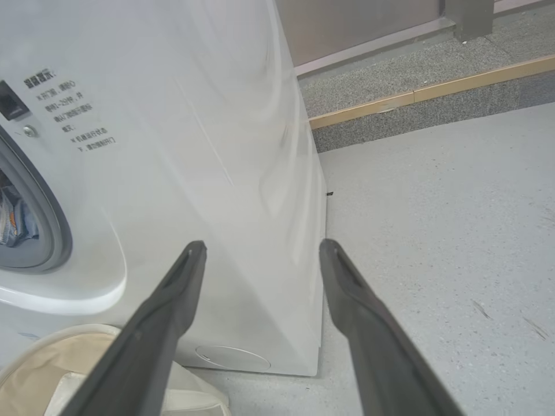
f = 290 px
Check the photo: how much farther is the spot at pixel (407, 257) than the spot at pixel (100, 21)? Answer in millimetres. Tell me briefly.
My estimate is 415 mm.

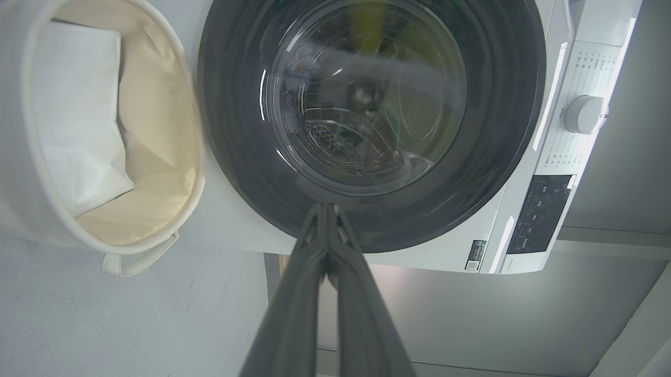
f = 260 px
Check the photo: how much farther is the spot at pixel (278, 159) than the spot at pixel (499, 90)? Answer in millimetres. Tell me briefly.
My estimate is 84 mm.

